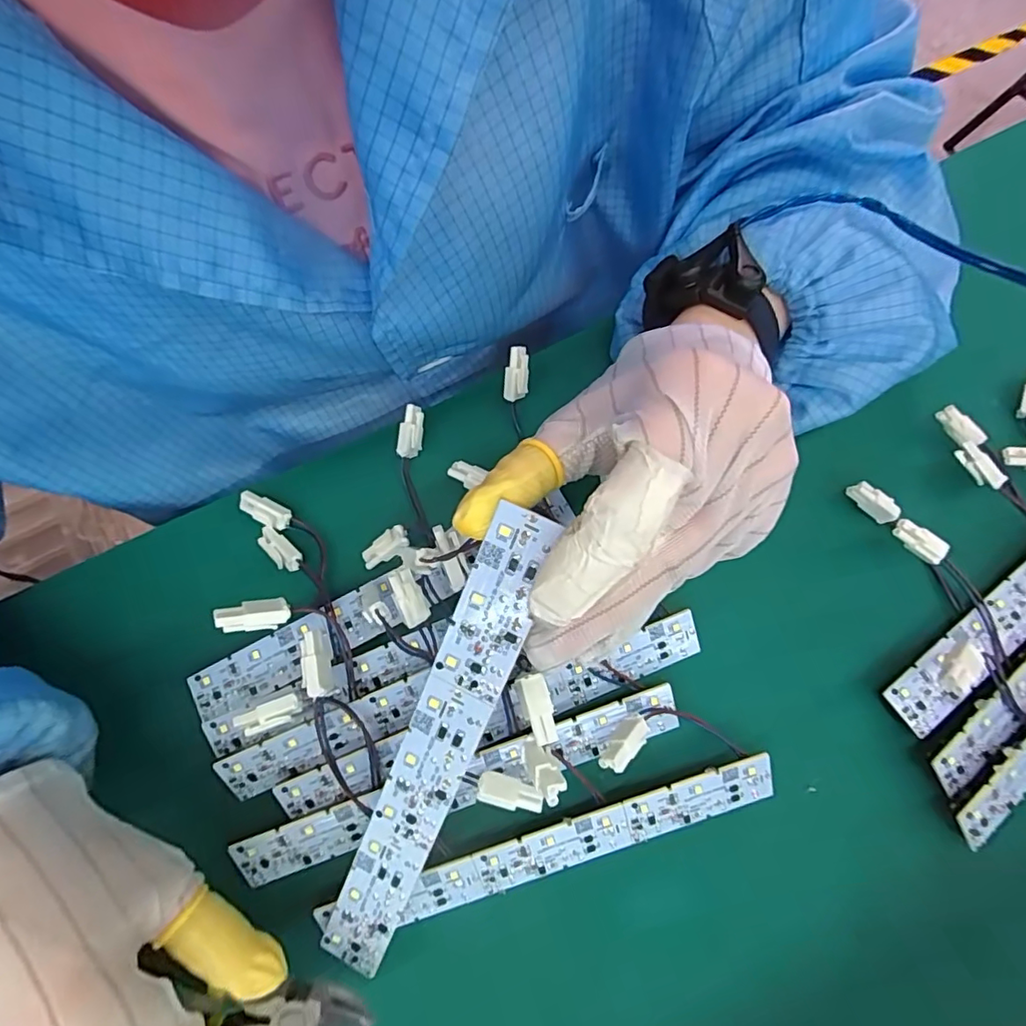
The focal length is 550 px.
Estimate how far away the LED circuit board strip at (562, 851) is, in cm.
22.7
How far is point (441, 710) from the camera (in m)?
0.185
